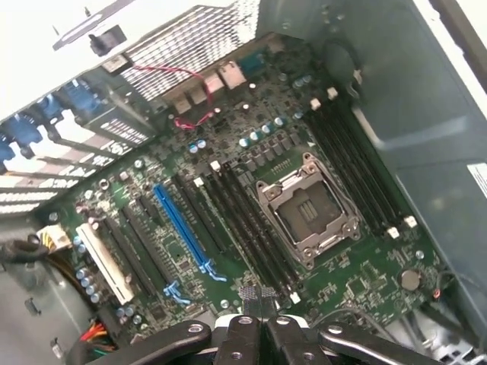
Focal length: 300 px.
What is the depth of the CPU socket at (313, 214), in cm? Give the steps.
Real size ≈ 8.3 cm
Edges: (288, 174), (332, 245)
Size in pixels = √((332 - 288)² + (245 - 174)²) = 84 px
Depth = focal length · real size / size in pixels = 300 · 8.3 / 84 = 29.6 cm
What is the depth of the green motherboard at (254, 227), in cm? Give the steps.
Real size ≈ 30.6 cm
Edges: (118, 313), (375, 153)
Size in pixels = √((375 - 118)² + (313 - 153)²) = 303 px
Depth = focal length · real size / size in pixels = 300 · 30.6 / 303 = 30.3 cm
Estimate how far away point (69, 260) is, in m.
0.30
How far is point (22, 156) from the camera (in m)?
0.19
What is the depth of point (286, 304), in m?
0.29
